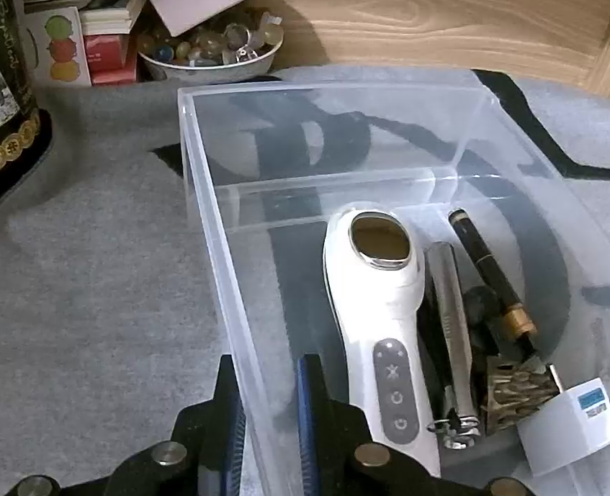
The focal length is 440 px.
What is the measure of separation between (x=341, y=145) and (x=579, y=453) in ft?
0.592

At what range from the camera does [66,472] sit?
0.453 ft

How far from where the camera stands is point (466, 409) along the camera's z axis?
15.1 cm

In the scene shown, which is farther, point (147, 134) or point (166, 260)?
point (147, 134)

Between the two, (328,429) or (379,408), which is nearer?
(328,429)

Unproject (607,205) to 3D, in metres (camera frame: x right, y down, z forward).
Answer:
(0.245, -0.035, 0.296)

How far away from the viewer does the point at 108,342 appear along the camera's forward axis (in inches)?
7.00

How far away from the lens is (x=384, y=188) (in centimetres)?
25.1

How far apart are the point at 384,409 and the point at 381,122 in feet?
0.449

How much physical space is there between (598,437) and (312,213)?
0.179 meters

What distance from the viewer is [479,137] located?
22.5 cm

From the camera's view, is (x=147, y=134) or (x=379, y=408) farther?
(x=147, y=134)

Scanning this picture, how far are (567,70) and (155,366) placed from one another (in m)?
0.544

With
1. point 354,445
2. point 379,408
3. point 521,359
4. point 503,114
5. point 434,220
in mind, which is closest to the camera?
point 354,445

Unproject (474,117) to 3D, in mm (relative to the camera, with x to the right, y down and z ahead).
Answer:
(93, -71, 222)

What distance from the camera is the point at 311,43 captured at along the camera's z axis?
0.375m

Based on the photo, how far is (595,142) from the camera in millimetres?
354

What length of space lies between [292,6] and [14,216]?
0.928ft

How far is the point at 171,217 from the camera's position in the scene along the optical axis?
0.734ft

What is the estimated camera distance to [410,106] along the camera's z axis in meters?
0.209

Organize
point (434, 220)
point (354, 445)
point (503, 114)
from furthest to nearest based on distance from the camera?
1. point (434, 220)
2. point (503, 114)
3. point (354, 445)

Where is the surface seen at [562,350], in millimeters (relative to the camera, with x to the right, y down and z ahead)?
(136, 52, 200)

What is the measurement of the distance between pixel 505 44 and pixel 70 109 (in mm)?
424
